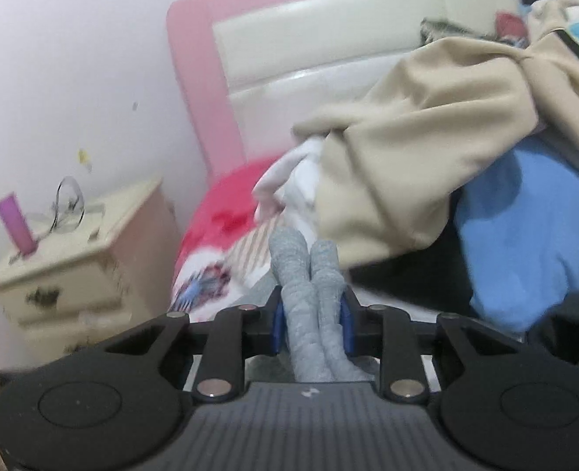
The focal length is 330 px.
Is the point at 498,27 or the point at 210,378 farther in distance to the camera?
the point at 498,27

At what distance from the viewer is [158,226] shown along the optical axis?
0.81 m

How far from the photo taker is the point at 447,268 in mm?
257

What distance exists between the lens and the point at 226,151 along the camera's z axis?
33.41 inches

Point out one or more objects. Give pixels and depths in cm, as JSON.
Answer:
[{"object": "pink headboard", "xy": [199, 76], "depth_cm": 76.3}, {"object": "cream nightstand", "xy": [71, 262], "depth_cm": 62.1}]

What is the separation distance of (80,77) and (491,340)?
1105 mm

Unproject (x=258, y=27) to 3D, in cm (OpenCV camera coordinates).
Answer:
(-8.8, -53.9, 72.7)

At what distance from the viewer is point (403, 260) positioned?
27.8cm

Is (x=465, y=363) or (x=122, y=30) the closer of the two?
(x=465, y=363)

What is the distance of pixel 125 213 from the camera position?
0.69 metres

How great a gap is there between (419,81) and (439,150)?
7.9cm

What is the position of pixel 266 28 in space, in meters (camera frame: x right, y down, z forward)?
(-0.067, -0.536, 0.729)

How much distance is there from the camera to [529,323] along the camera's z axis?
0.19 metres

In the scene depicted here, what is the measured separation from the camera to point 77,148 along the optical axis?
86.5cm

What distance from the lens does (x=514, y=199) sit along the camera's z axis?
0.23m

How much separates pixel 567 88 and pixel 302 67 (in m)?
0.70

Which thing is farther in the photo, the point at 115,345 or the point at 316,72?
the point at 316,72

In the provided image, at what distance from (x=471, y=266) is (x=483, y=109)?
0.13 metres
